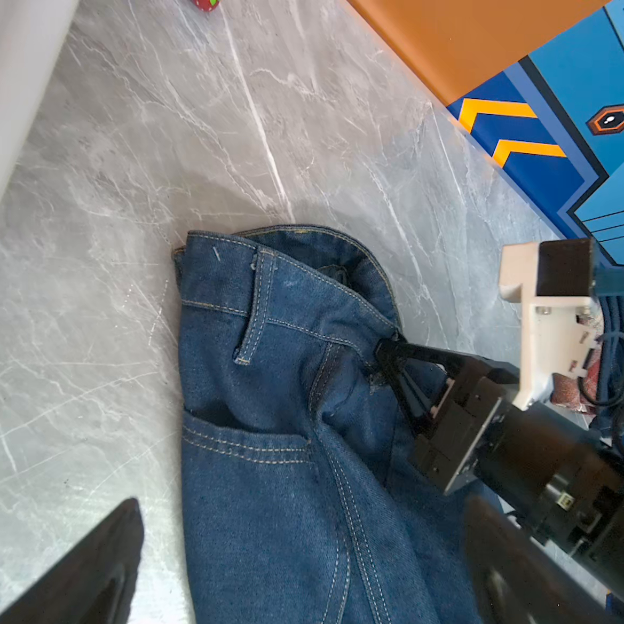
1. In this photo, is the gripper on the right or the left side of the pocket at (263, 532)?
Right
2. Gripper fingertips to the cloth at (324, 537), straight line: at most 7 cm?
No
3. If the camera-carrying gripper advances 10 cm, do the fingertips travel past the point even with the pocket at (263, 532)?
Yes
